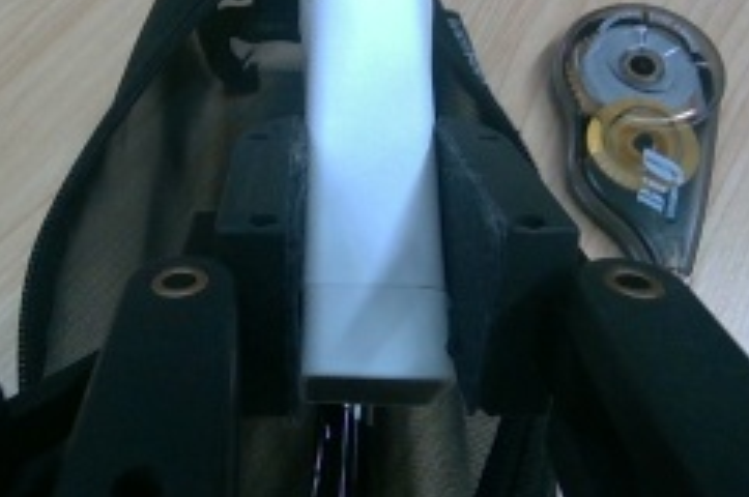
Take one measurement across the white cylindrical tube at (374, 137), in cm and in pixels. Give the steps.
Real span ≈ 2.0 cm
Edge pixels: (310, 138), (435, 137)
Apparent span = √((435 - 310)² + (138 - 137)²) = 125 px
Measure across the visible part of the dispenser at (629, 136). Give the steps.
Real span ≈ 4.0 cm
Edge pixels: (568, 128), (712, 148)
Apparent span = √((712 - 568)² + (148 - 128)²) = 145 px
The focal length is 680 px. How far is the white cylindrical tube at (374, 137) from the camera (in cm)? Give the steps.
Depth = focal length × real span / apparent span = 680 × 2.0 / 125 = 10.9 cm
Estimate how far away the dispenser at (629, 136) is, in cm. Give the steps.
Depth = focal length × real span / apparent span = 680 × 4.0 / 145 = 18.8 cm
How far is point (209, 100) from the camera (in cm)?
22.3
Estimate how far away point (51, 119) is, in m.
0.223
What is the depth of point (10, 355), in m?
0.185
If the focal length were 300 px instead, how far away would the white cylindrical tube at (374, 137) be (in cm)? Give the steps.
Depth = focal length × real span / apparent span = 300 × 2.0 / 125 = 4.8 cm
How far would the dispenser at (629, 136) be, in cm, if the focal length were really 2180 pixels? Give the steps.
Depth = focal length × real span / apparent span = 2180 × 4.0 / 145 = 60.1 cm
